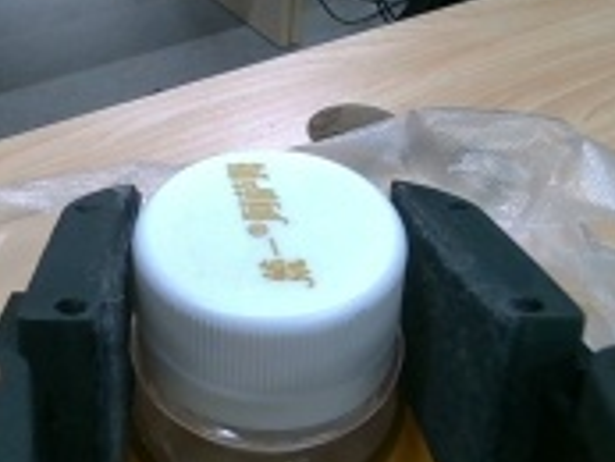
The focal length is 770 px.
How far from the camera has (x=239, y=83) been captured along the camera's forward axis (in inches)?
16.85

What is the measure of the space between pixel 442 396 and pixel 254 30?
1.74 m

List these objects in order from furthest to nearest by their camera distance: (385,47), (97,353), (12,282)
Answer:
(385,47) > (12,282) > (97,353)

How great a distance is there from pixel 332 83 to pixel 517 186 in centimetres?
21.2

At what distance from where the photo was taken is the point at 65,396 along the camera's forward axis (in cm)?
7.0

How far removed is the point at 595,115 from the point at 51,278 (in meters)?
0.39

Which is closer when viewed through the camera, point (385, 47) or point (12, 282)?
point (12, 282)

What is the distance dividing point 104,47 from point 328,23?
49.9 centimetres

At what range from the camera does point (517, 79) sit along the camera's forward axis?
446mm

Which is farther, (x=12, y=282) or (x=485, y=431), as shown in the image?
(x=12, y=282)

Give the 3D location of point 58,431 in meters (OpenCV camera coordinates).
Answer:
(-0.024, 0.019, 0.072)

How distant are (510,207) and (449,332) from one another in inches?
6.34

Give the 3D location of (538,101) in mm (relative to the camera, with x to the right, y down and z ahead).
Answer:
(119, -69, 429)

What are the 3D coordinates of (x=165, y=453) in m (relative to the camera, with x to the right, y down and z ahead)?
(-0.015, 0.023, 0.080)

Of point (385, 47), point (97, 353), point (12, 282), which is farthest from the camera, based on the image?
point (385, 47)

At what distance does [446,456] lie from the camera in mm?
84

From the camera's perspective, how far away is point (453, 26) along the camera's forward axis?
0.49 m

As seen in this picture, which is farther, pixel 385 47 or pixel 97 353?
pixel 385 47

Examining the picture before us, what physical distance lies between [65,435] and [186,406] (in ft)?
0.04

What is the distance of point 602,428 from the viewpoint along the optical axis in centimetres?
6.7

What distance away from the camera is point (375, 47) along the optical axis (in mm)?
464

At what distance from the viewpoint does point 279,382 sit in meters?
0.07

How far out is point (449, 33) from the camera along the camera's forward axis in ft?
1.59
